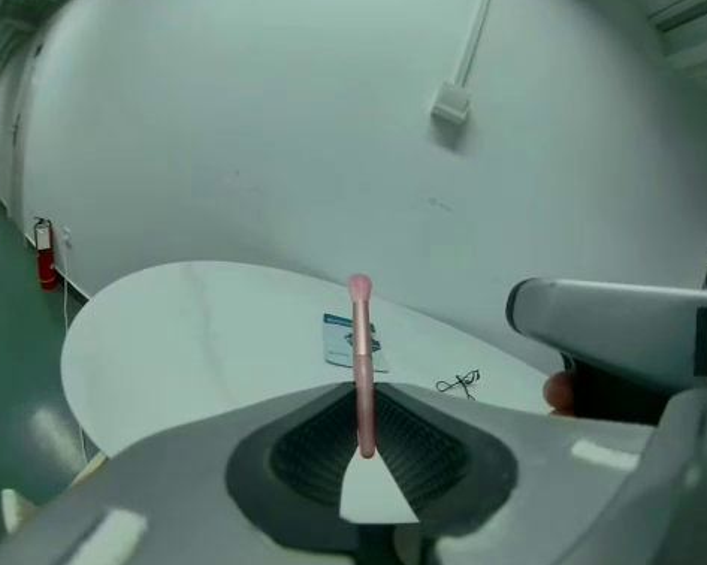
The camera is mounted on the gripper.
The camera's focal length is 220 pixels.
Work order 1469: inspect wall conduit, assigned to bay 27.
Estimate the true distance between the point at (281, 411) and the pink stick at (360, 343). No need to be exact. Don't use digits. -> Six centimetres
Tell me the distance between the camera and the point at (281, 411). No need to be exact. Don't use digits. -> Eight centimetres
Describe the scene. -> A gripper holds a slim pink brush above a white table with rounded edges, where a flat printed item and a small tangle of black cord lie. Behind the table is a plain white wall with a small box and conduit mounted on it. A red cylinder stands on the green floor at the left.
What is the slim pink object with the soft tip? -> It is a makeup brush.
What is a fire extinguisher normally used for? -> Putting out small fires.
camera distance: the point at (292, 372) less than the pink stick at (360, 343)? Reply YES or NO. -> NO
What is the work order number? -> The work order number is 1469.
